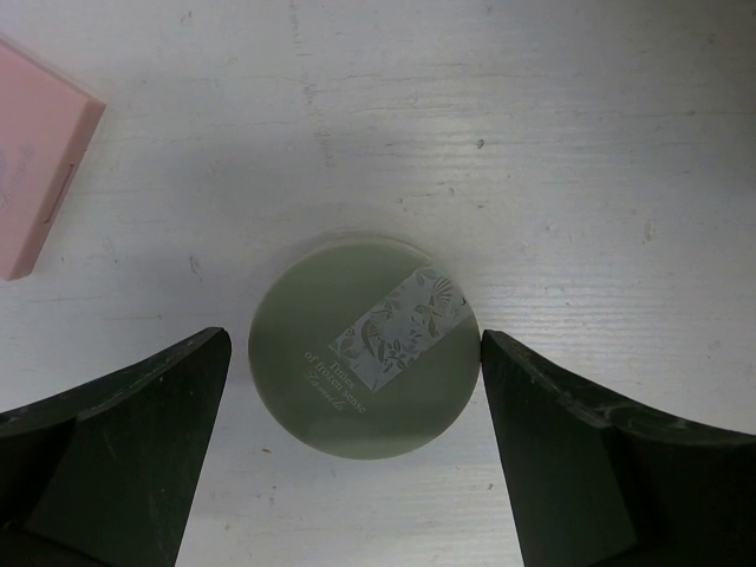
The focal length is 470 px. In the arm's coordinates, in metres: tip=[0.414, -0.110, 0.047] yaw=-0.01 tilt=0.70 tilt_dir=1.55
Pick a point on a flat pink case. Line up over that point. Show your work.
Flat pink case: at (30, 165)
Where the gripper would land: (352, 340)
Gap right in the picture ≈ -0.111 m
Gap up in the picture ≈ 0.057 m
Picture right, in the arm's axes = (cos(yaw), sin(yaw)) = (cos(-0.01), sin(-0.01)) = (1.000, -0.010)
Picture up, in the arm's axes = (-sin(yaw), cos(yaw)) = (0.010, 1.000)
Move = gap right × picture right + gap up × picture up = -0.111 × (1.000, -0.010) + 0.057 × (0.010, 1.000) = (-0.110, 0.058) m
Target = tip + move = (0.414, -0.110) + (-0.110, 0.058) = (0.304, -0.052) m
Length of the move = √((-0.110)² + 0.058²) = 0.124 m
Lined up to begin with (within 0.02 m)? 0.124 ≥ 0.02, so no
